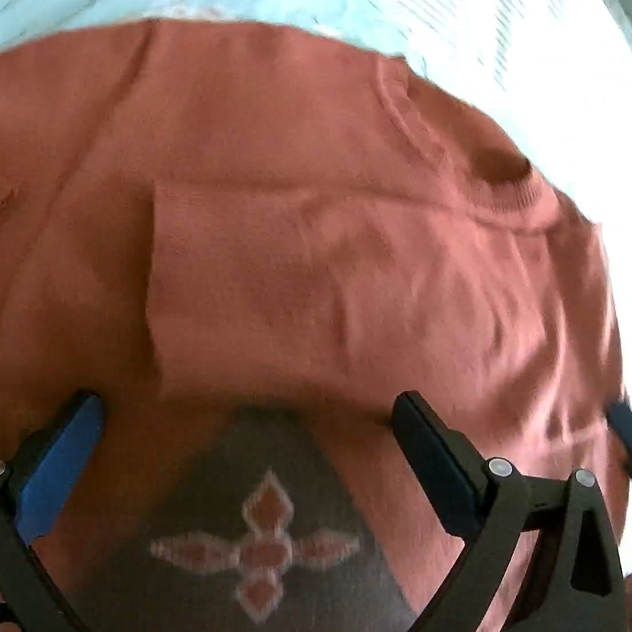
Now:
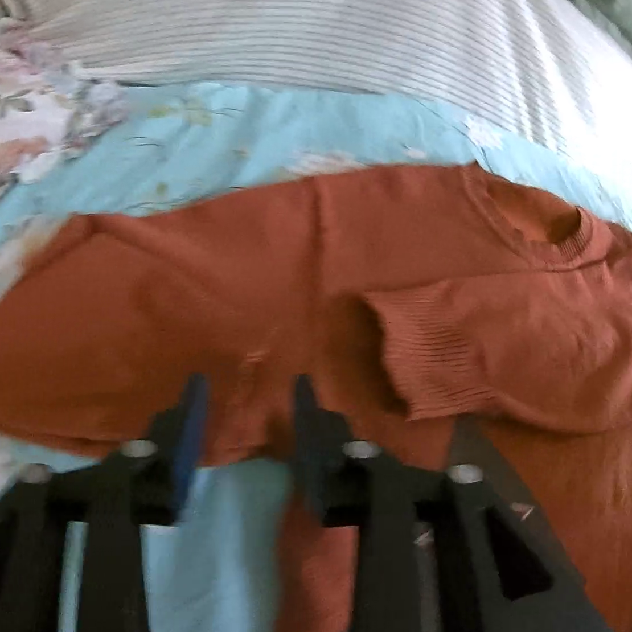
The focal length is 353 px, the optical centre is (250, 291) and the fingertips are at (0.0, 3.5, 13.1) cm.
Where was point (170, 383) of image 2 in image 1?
out of view
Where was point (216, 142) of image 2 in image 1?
out of view
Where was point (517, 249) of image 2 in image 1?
[434, 167]
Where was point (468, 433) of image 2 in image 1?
[268, 411]
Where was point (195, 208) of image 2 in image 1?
[9, 54]
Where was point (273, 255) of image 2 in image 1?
[61, 107]
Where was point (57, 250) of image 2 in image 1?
out of view
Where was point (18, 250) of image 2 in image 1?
out of view
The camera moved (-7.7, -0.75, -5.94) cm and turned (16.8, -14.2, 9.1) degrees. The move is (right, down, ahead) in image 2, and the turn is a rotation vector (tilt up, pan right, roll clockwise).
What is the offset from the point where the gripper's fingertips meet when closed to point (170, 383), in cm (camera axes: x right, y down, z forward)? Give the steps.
Same point in image 1: out of view, so can't triangulate
Estimated depth: about 16.7 cm
Right of the camera: about -3.9 cm
Down from the camera: about 4.6 cm
From the fingertips = (right, down, depth) - fingertips = (-3.9, 4.6, 16.7) - (0.0, 3.5, 13.1) = (-3.9, 1.1, 3.6) cm
Between the fingers? no
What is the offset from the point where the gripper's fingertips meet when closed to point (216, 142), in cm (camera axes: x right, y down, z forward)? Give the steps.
Same point in image 1: out of view, so can't triangulate
Estimated depth: about 31.2 cm
Right of the camera: about -3.2 cm
Down from the camera: about -14.1 cm
From the fingertips = (right, down, depth) - fingertips = (-3.2, -14.1, 31.2) - (0.0, 3.5, 13.1) = (-3.2, -17.6, 18.1) cm
Between the fingers? no
